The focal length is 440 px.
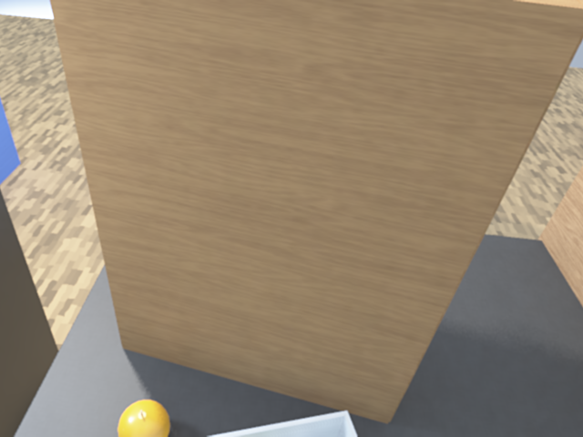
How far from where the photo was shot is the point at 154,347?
65.7 centimetres

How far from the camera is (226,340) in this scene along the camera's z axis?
0.608 meters

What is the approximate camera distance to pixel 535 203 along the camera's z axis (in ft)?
8.282

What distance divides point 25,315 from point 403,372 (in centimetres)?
106.7

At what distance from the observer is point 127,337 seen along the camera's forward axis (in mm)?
657

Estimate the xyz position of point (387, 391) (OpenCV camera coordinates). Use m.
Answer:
(0.125, 0.229, 0.598)

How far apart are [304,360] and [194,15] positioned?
44.0 cm

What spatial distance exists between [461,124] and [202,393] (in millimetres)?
503

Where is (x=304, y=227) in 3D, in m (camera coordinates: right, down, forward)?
(0.013, 0.009, 0.461)

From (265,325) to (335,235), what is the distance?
18.1cm

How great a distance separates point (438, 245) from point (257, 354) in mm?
301

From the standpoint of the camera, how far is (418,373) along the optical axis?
2.341 feet

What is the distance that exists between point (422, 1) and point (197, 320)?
455 millimetres

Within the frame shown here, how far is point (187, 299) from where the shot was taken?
57.2 centimetres

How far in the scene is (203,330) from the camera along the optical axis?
0.604 meters

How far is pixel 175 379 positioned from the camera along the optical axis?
2.134 feet

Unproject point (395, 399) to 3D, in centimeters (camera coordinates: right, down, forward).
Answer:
(13.7, 24.0, 60.3)

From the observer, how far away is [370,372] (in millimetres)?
581
